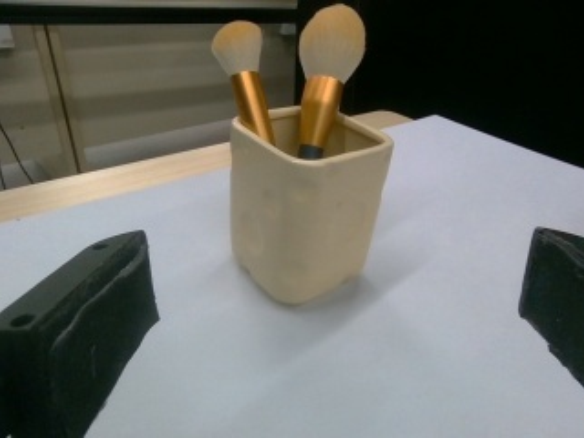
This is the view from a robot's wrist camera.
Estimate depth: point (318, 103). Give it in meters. The camera is 0.257m from point (318, 103).
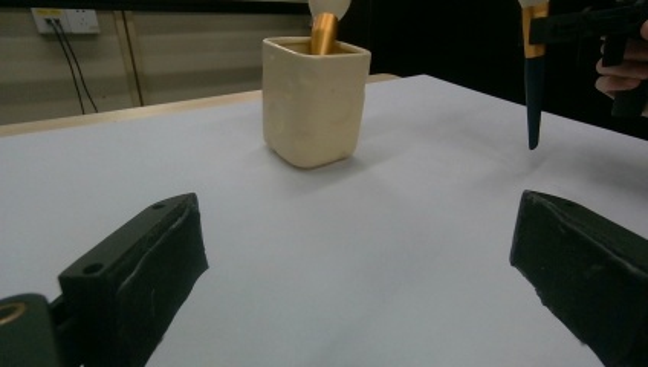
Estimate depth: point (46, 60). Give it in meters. The camera is 1.114m from point (46, 60).
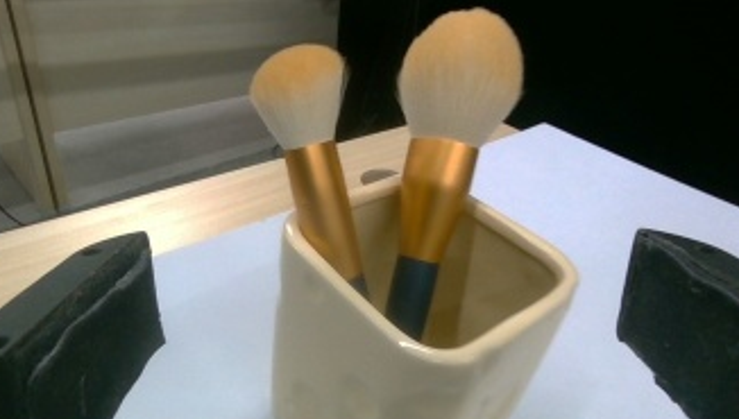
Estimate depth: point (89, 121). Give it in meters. The camera is 1.288m from point (89, 121).
